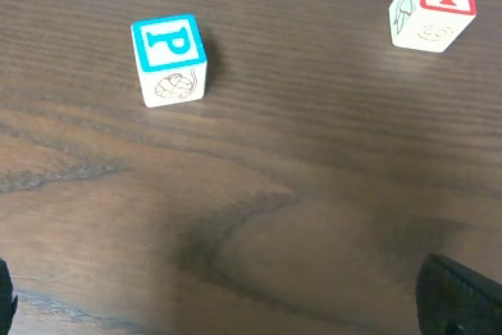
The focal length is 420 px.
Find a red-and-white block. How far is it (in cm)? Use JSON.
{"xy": [432, 12], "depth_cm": 20.7}
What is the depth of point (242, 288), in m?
0.172
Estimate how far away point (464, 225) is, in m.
0.191
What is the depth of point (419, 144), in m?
0.208
